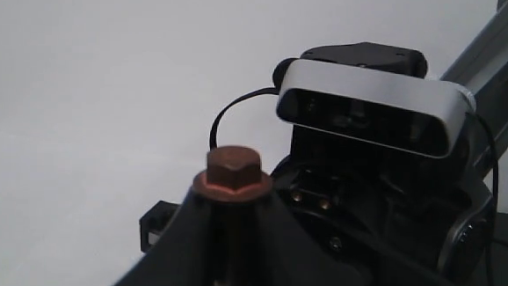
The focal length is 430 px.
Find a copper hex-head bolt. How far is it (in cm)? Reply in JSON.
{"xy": [233, 178], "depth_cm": 9.4}
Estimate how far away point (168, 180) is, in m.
0.659
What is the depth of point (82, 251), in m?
0.488
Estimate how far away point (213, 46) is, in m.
0.657
